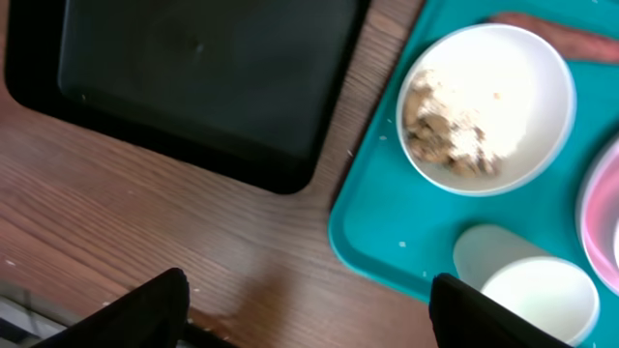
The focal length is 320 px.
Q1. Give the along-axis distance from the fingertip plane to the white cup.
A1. 8.7 centimetres

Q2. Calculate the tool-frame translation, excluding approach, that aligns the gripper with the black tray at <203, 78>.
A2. Left 9.6 centimetres, up 2.6 centimetres

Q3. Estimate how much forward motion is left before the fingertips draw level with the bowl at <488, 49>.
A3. 17.4 centimetres

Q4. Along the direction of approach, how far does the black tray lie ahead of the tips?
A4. 22.1 centimetres

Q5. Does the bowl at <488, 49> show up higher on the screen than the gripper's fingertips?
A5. Yep

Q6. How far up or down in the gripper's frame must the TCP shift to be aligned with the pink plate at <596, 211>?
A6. Down 6.8 centimetres

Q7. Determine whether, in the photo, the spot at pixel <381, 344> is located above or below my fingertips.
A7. Below

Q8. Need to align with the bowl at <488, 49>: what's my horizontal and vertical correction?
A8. Right 13.1 centimetres, up 5.4 centimetres

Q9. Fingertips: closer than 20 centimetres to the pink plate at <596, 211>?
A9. Nope

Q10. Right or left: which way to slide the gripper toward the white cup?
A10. Right

